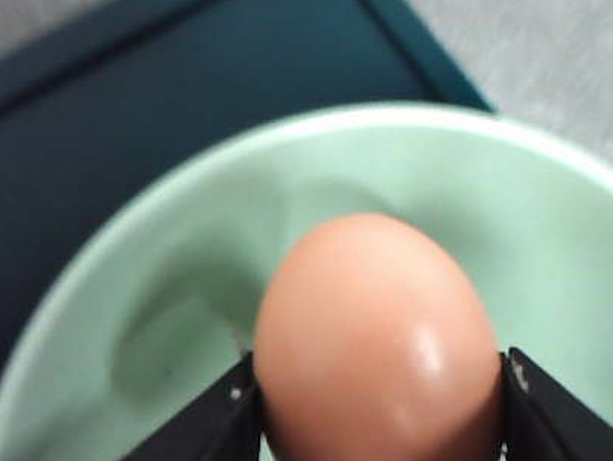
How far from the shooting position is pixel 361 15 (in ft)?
0.653

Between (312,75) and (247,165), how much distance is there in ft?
0.241

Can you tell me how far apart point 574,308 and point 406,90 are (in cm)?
8.0

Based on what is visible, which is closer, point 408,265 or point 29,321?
point 408,265

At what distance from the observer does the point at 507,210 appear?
0.142m

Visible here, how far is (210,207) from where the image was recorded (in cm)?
13.2

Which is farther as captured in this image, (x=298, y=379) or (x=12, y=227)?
(x=12, y=227)

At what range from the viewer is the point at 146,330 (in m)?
0.142

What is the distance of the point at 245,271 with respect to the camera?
15.3 centimetres

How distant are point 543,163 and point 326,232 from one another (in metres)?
0.046

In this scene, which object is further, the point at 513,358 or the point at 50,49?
the point at 50,49

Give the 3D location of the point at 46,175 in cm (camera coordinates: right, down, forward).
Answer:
(-6.6, -1.4, 18.6)

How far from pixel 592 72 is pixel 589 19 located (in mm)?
18

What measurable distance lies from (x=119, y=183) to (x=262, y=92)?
0.045 m

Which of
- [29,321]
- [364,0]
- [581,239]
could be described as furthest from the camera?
[364,0]

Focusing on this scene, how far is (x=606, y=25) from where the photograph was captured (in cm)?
20.6

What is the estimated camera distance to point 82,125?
0.189m

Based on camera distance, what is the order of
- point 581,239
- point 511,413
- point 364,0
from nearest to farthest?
point 511,413
point 581,239
point 364,0

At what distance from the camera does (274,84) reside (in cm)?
19.3

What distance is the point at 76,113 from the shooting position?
7.49 inches

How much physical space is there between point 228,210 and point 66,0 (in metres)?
0.105

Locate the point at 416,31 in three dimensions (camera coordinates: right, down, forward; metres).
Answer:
(0.031, -0.057, 0.195)

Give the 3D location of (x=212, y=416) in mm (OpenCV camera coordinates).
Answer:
(-13, 27, 104)
